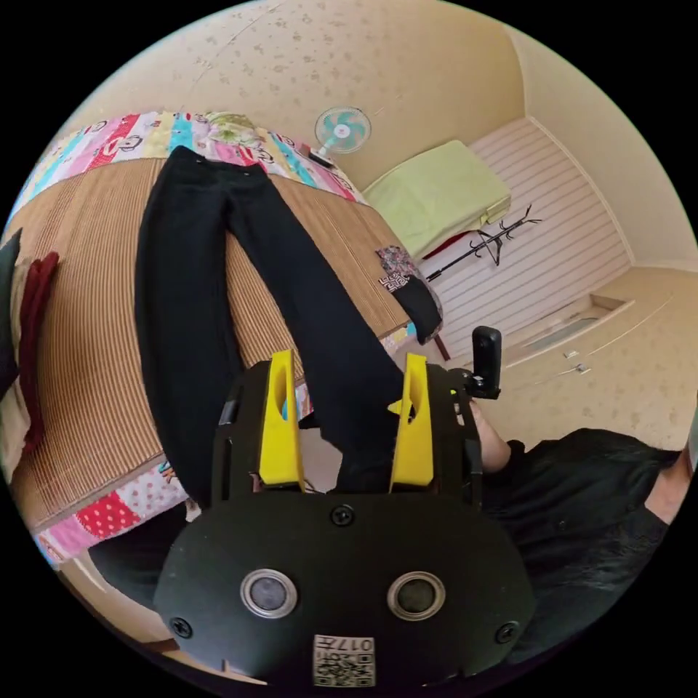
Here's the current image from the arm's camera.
Distance of the spot at pixel (451, 307) from the lens? A rough figure will do. Spell it out.
two hundred thirty-six centimetres
Distance of the spot at pixel (337, 504) from the lens? A rough figure will do. Spell it out.
five centimetres
Which would the camera see as farther away: the spot at pixel (368, 238) or the spot at pixel (494, 268)?
the spot at pixel (494, 268)
Please report the distance between the lens and the spot at pixel (490, 295). A rough figure will do. Spell it out.
two hundred two centimetres
How far into the scene is the spot at pixel (395, 261), counting from the camera? A rough figure will do. Spell it out.
ninety centimetres
In three-dimensional space, how far apart are the spot at pixel (514, 225) and the spot at pixel (395, 261)? A rough figure will do. Spell it out.
one hundred seventy-nine centimetres
How far into the scene is the spot at pixel (514, 225), counting from the camera? A rough figure will do. Spell it out.
one hundred forty-five centimetres
Checking: how far is the spot at pixel (337, 504) from the spot at pixel (368, 238)? A rough figure will do. Spell it out.
one hundred two centimetres
